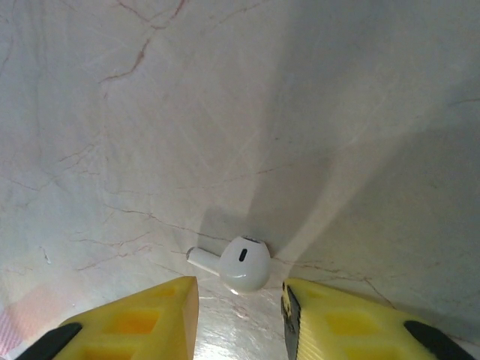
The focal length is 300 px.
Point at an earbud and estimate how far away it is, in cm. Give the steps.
Position in the image: (242, 266)
Edges: (226, 248), (236, 292)
Apparent size = sqrt((236 - 226)^2 + (292 - 248)^2) = 45 px
Physical size: about 1.3 cm
Depth = focal length * physical size / apparent size = 300 * 1.3 / 45 = 8.7 cm
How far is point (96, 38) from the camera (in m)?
0.10
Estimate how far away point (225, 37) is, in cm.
7.2
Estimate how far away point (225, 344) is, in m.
0.12
